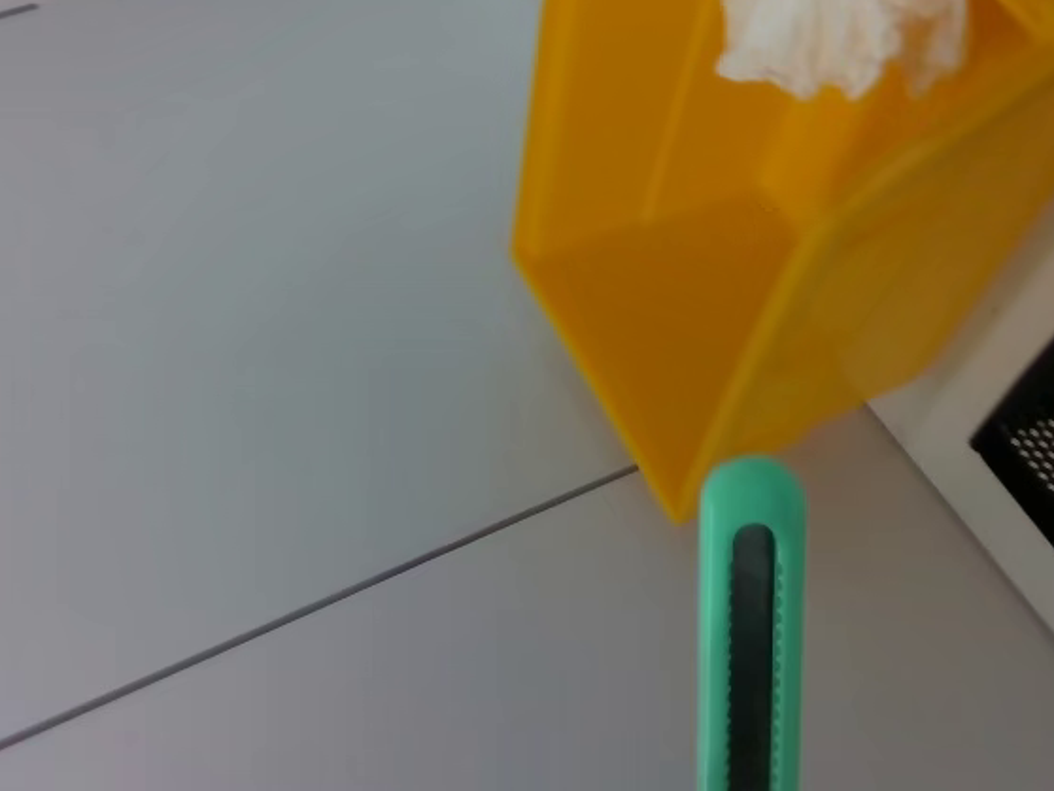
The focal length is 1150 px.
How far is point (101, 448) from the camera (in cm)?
49.0
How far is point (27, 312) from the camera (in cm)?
53.2
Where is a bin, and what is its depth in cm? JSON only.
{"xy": [748, 257], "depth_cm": 48.5}
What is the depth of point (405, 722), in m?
0.423
